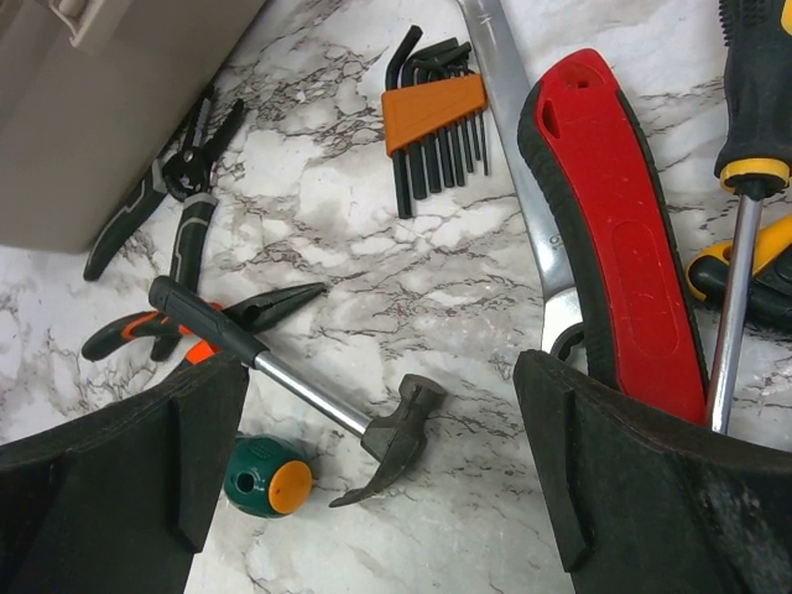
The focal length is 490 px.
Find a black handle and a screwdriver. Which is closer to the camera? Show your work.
Black handle: at (175, 300), depth ≈ 24.9 cm
Screwdriver: at (755, 160), depth ≈ 13.7 cm
Compare the depths: 13.7 < 24.9
Answer: screwdriver
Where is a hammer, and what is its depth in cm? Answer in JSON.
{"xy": [394, 438], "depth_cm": 19.0}
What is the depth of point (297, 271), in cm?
25.3
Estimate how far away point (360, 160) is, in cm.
24.4
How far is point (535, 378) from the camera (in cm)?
13.2
